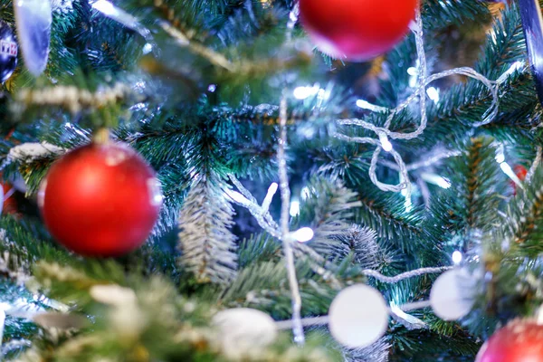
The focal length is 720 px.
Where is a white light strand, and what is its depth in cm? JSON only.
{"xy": [286, 223], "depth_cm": 38.7}
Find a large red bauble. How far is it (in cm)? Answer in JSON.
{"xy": [100, 200], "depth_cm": 34.4}
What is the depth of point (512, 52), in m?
0.572
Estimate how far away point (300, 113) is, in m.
0.414
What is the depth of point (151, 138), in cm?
49.8
